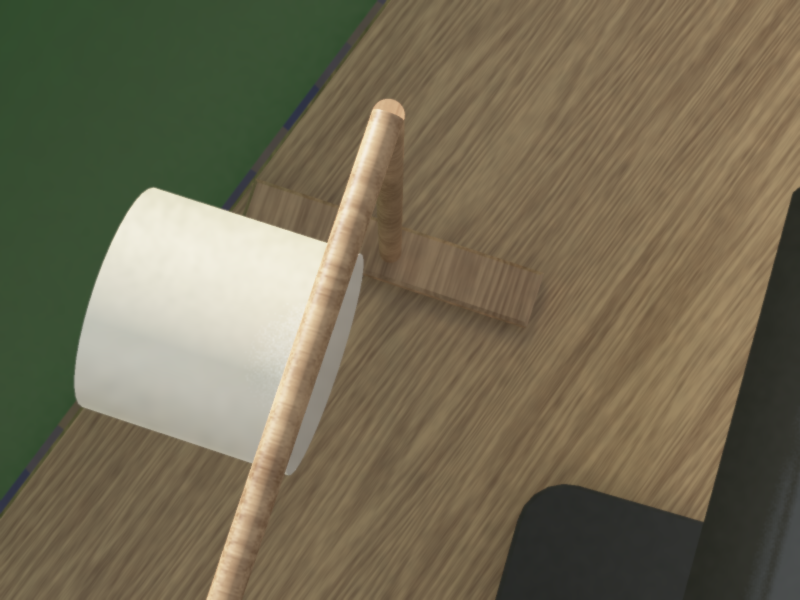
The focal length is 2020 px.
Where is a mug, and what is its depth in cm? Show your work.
Pixel: (203, 325)
Edge pixels: (155, 430), (228, 212)
Size in the image = sqrt((228 - 155)^2 + (430 - 212)^2) = 230 px
Physical size: about 8.7 cm
Distance from the camera = focal length * physical size / size in the image = 2020 * 8.7 / 230 = 76.4 cm
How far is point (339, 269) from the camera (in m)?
0.702
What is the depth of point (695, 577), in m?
0.941
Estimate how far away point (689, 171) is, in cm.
107.7
